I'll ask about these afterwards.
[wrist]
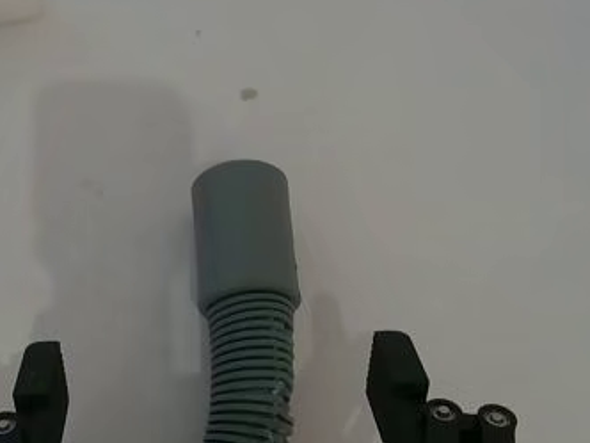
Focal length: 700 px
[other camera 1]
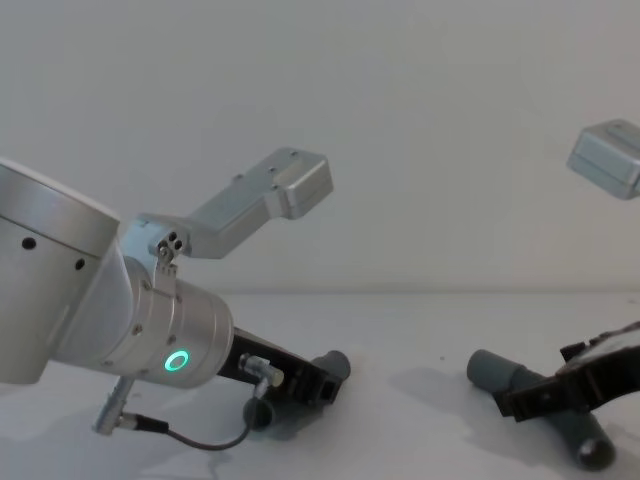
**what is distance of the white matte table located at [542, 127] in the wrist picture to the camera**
I'd say 274 millimetres.

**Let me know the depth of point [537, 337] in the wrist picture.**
The camera is 237 millimetres from point [537, 337] in the wrist picture.

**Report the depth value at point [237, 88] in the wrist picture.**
Its depth is about 250 millimetres.

